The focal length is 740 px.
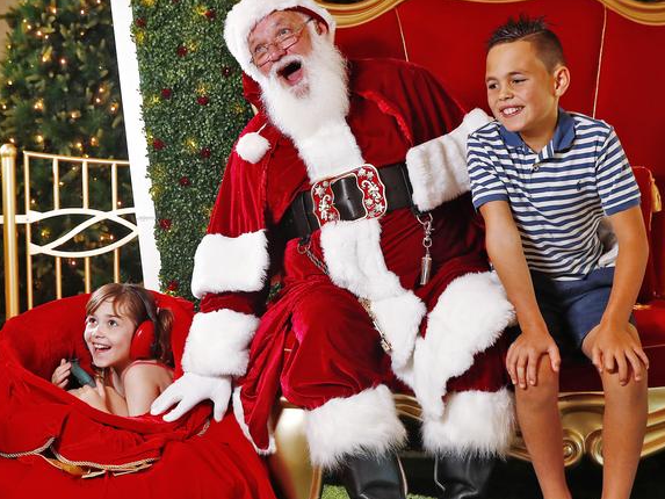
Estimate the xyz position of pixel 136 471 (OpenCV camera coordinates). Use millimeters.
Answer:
(-514, 583, 1956)

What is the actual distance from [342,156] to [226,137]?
1.12m

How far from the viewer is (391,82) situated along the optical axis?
2408 millimetres

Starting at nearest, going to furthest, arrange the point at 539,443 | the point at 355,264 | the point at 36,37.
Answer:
the point at 539,443
the point at 355,264
the point at 36,37

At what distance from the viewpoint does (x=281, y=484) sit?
6.71ft

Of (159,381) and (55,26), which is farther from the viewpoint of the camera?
(55,26)

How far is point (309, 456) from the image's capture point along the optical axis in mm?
1994

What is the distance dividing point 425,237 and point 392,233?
10 centimetres

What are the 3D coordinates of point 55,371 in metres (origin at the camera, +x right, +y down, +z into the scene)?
(-0.88, 0.39, 2.36)

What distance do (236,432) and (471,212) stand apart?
985mm

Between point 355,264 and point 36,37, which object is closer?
point 355,264

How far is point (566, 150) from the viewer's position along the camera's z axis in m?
1.92

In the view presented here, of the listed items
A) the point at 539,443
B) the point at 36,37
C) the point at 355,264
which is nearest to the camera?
the point at 539,443

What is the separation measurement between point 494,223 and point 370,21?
1.43 meters

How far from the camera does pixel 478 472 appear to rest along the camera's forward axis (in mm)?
1876

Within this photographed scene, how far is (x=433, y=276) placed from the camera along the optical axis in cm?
219

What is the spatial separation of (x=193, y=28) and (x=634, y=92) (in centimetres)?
187

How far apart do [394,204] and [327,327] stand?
0.51 metres

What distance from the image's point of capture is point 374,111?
2.38 meters

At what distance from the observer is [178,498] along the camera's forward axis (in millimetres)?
1891

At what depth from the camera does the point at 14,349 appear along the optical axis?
225cm

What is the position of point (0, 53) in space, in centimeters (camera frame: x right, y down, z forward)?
(-230, -136, 516)

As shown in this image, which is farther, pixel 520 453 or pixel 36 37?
pixel 36 37
